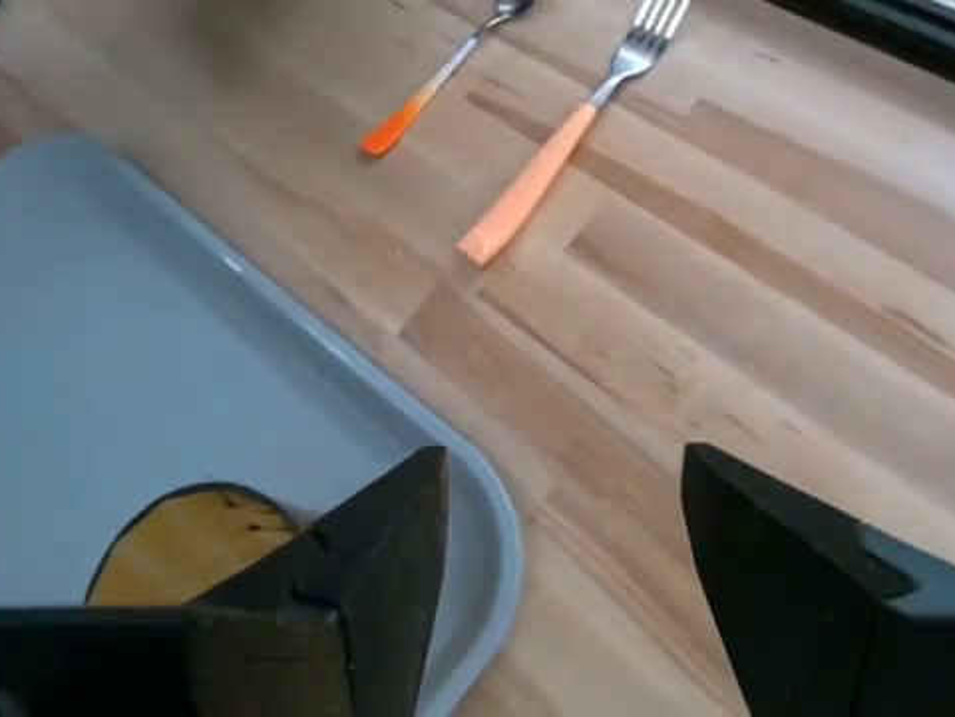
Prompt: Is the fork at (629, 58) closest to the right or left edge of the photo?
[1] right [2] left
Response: [1] right

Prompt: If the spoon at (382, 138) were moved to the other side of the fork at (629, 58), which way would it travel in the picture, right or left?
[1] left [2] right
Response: [2] right

